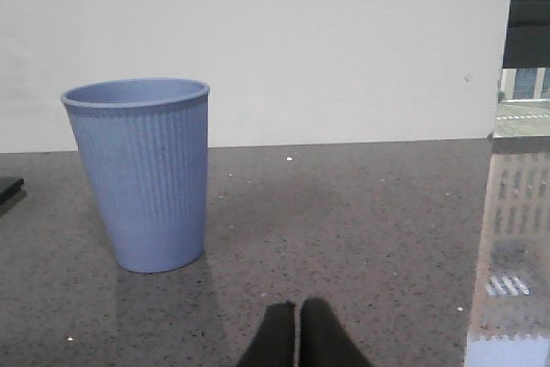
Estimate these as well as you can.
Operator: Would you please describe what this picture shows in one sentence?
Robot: A blue ribbed cup stands on a dark speckled surface in front of a white wall, with the dark tips of a gripper at the bottom edge.
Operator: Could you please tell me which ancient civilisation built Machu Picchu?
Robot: Machu Picchu was built by the Inca.
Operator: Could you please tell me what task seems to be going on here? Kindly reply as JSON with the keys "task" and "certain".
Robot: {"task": "unclear; the gripper is over a mostly empty surface and is not visibly holding anything", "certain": false}
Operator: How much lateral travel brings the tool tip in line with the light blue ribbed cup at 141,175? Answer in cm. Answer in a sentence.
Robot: It comes to 8.5 centimetres to the left.
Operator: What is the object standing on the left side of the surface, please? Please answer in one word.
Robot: Cup
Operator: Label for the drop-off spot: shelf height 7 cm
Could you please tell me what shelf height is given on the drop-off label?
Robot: 7 cm
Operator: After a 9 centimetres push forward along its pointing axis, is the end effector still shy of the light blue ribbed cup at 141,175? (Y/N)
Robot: Y
